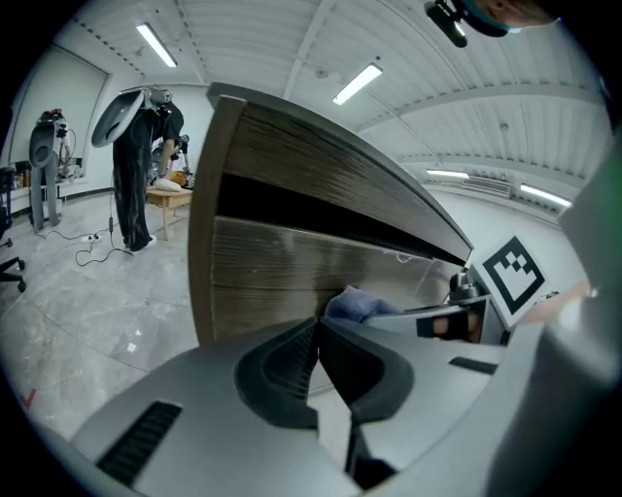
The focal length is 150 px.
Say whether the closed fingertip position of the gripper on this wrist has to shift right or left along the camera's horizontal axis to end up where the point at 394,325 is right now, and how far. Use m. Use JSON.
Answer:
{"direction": "right", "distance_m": 0.071}

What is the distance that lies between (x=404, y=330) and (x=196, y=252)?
19.3 centimetres

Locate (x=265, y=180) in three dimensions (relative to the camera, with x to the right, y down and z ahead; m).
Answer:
(-0.034, -0.048, 0.096)

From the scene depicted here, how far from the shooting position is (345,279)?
16.9 cm

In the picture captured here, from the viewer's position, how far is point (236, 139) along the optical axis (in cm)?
7.8

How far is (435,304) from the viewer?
1.416 ft

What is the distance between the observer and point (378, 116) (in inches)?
94.00

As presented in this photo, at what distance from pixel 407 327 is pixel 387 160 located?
16.5 centimetres

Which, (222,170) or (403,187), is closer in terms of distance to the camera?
(222,170)

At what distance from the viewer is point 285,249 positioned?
0.124 metres

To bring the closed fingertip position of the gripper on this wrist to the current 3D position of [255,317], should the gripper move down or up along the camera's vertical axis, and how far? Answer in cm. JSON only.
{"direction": "down", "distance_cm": 2.1}

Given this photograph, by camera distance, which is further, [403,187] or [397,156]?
[397,156]

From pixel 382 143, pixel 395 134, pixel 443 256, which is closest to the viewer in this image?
pixel 443 256

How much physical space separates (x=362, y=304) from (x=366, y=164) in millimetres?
144

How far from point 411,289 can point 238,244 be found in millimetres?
321

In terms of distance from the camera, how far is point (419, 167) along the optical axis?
3.516 meters

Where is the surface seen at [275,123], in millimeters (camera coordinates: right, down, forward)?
(-27, -87, 83)

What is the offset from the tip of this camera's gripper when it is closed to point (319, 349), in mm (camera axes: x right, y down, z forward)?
(-4, 24, -12)

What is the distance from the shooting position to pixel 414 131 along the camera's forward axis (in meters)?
2.166

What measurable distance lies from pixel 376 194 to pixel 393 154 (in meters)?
5.168

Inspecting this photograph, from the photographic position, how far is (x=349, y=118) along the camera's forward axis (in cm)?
282.5

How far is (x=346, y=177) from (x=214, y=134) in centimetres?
10.6

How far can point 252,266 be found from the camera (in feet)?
0.388

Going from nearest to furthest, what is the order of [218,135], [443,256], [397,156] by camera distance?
1. [218,135]
2. [443,256]
3. [397,156]

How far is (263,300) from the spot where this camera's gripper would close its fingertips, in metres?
0.063

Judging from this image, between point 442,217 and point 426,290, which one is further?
point 426,290

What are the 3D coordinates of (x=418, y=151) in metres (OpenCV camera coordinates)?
(2.786, -2.565, 3.005)
